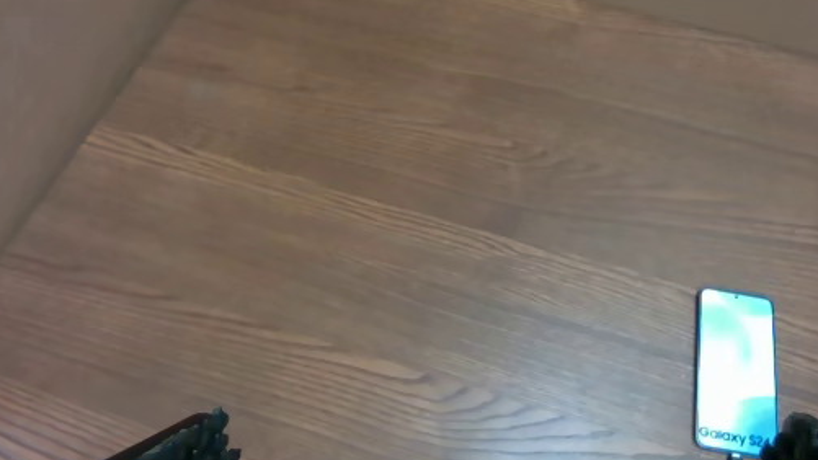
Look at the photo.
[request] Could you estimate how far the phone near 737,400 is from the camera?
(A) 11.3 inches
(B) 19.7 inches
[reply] (B)
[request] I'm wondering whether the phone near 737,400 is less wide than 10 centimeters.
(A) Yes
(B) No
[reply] (A)
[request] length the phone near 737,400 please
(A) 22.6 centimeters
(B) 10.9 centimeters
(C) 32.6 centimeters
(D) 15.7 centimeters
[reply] (D)
